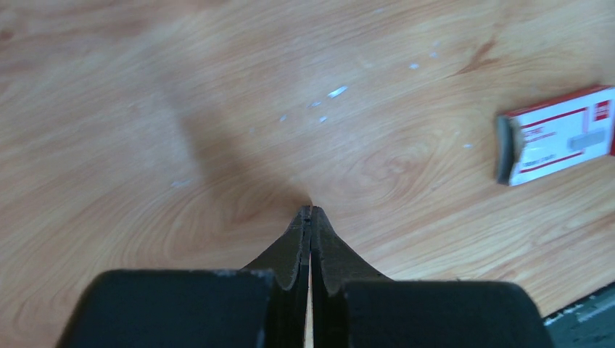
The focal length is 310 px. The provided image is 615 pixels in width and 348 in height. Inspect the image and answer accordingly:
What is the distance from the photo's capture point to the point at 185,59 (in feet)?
0.39

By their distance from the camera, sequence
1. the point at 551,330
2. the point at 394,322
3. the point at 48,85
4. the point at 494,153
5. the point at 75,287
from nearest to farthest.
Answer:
the point at 394,322, the point at 48,85, the point at 75,287, the point at 494,153, the point at 551,330

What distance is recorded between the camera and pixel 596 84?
175 millimetres

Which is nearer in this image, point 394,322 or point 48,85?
point 394,322

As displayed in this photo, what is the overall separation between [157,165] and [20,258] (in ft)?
0.22

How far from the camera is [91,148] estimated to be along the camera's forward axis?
122 millimetres

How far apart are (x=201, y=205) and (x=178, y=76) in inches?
2.17

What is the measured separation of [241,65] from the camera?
126 millimetres

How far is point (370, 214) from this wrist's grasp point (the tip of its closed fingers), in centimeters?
3.5

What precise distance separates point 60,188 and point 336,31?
0.422ft

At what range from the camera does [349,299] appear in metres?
0.03

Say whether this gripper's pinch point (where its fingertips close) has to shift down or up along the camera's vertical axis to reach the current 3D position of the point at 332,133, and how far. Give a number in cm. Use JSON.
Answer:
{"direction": "up", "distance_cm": 3.8}

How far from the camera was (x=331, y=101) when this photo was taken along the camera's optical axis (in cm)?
14.0

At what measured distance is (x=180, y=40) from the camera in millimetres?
118

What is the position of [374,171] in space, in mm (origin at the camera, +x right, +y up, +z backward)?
(31, 3, -157)

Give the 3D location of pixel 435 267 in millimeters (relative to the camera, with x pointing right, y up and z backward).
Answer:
(74, -55, -188)

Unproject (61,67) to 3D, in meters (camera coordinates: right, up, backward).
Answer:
(-0.090, 0.039, -0.111)

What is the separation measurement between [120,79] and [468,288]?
132 mm

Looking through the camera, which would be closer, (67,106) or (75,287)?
(67,106)

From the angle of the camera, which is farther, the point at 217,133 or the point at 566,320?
the point at 566,320

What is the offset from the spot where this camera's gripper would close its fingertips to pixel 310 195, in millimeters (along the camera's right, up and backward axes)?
(0, 8, -3)

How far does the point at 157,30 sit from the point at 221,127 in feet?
0.14

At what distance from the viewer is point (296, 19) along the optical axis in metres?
0.13

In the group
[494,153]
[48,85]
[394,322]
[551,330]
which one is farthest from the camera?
[551,330]

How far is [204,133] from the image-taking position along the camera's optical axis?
0.13m

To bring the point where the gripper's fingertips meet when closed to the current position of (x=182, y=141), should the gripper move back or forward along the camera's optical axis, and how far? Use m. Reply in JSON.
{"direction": "back", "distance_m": 0.020}

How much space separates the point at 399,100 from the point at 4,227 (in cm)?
17.4
